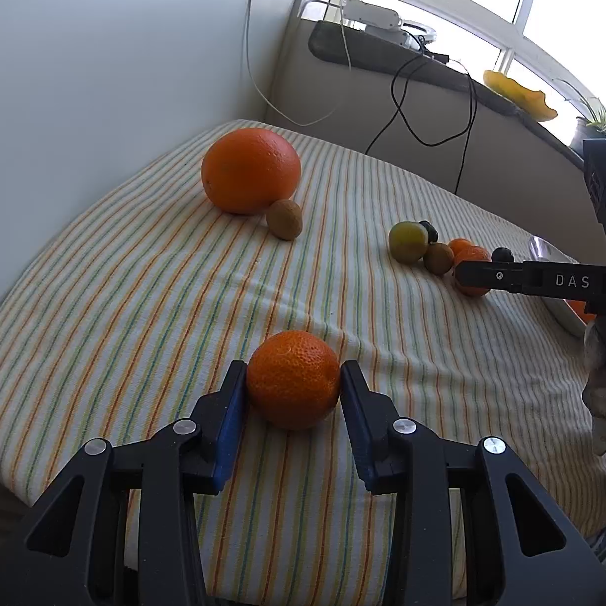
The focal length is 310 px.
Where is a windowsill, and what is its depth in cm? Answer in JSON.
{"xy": [427, 71], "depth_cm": 41.4}
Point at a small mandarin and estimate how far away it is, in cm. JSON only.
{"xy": [293, 379], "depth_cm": 9.9}
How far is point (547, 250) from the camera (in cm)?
30.0
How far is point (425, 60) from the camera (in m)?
0.405
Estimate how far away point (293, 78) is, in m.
0.483
